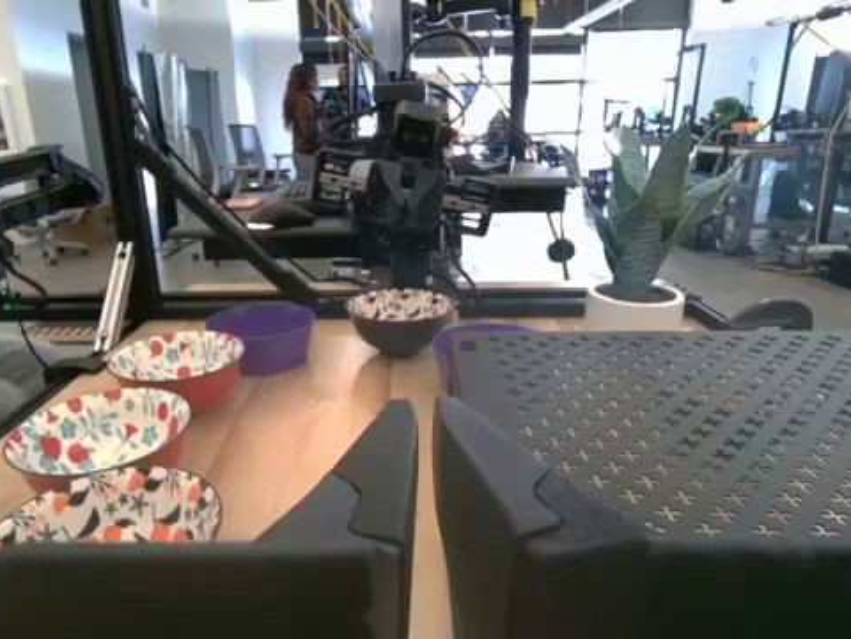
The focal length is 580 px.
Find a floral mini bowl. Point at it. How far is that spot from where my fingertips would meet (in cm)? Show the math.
Where the fingertips would meet: pixel (426, 422), depth ≈ 10.9 cm
Floral mini bowl: pixel (130, 504), depth ≈ 33.9 cm
Ahead = object depth − fingertip depth = 33.9 − 10.9 = 23.0 cm
Right of the fingertips ≈ -15.2 cm
Down from the fingertips ≈ 8.8 cm
Straight-line distance = √(ahead² + right² + down²) = √(23.0² + (-15.2)² + 8.8²) = 28.9 cm
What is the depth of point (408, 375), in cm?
59.5
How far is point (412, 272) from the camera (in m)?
0.740
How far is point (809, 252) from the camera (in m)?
3.918
